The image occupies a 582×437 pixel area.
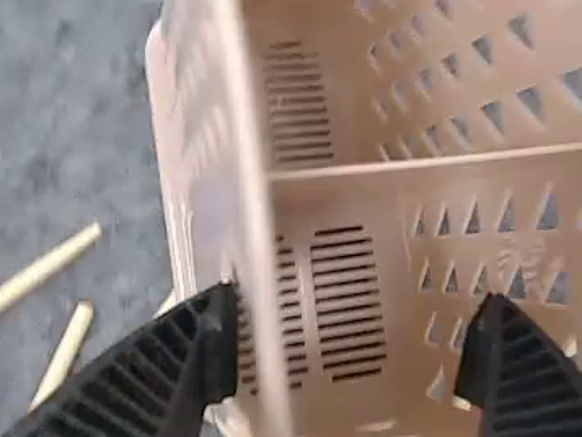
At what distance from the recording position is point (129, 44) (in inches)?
10.16

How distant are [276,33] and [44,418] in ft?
0.583

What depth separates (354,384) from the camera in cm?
23.0

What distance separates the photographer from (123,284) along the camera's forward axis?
0.253m

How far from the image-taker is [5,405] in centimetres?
24.3

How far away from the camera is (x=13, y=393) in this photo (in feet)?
0.799

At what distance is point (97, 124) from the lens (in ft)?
0.833

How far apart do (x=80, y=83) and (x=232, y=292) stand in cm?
15.1

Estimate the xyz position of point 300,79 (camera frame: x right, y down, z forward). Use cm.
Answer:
(0.3, -4.8, 25.0)

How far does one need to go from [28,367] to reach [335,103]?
0.442ft

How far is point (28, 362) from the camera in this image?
245 mm

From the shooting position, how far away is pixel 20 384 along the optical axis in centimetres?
24.4

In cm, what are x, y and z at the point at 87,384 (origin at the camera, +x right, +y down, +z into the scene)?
(-2.8, 2.3, 10.2)

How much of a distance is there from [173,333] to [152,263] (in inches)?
5.51

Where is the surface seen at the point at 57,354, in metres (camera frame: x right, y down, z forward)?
(-0.077, 0.045, 0.245)

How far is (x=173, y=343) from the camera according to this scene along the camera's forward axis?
0.383 feet

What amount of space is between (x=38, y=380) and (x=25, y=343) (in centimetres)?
1.3
